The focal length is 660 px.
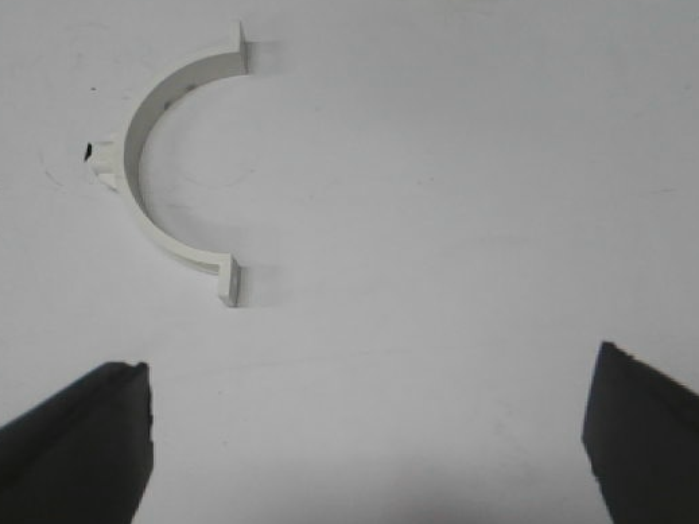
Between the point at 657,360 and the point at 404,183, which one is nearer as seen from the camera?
the point at 657,360

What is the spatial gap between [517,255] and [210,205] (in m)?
0.157

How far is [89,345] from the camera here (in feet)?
1.047

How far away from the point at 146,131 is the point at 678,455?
31.9cm

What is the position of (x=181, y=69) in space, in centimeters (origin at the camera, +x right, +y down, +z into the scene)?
(-8.7, -10.0, 34.5)

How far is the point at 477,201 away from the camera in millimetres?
334

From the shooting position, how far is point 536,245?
12.81 inches

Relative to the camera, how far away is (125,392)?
99 millimetres

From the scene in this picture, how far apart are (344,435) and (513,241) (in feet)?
0.410

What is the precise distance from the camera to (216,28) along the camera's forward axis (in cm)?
36.9

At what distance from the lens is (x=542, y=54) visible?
0.358 meters

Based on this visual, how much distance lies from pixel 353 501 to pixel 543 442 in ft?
0.292

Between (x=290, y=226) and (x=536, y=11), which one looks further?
(x=536, y=11)

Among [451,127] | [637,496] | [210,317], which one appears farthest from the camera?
[451,127]

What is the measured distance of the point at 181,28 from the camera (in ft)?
1.217

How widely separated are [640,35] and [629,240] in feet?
0.396

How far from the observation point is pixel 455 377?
1.010 feet

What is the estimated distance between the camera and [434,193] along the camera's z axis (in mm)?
336

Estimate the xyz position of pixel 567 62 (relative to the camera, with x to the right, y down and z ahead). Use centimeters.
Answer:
(11.9, -10.8, 35.6)

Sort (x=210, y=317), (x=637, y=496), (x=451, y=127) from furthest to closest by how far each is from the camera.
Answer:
1. (x=451, y=127)
2. (x=210, y=317)
3. (x=637, y=496)

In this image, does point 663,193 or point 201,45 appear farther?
point 201,45

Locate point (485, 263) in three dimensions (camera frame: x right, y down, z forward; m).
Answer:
(0.067, 0.001, 0.324)

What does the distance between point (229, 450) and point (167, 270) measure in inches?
3.64
